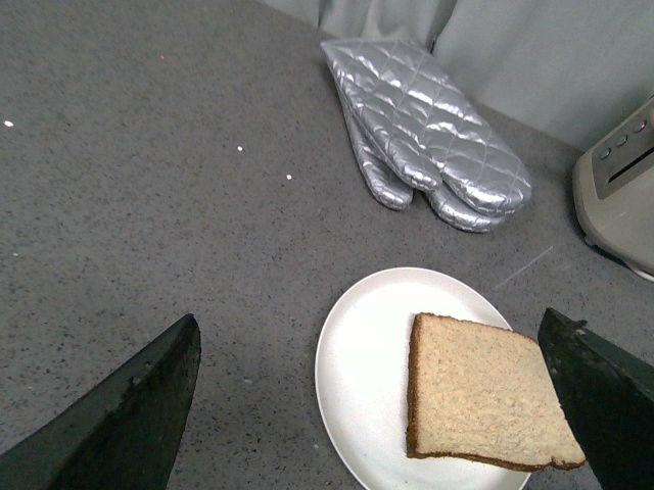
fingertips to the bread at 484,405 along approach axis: 128 millimeters.
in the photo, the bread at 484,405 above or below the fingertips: Below.
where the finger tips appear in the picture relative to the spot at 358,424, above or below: Above.
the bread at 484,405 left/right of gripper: Right.
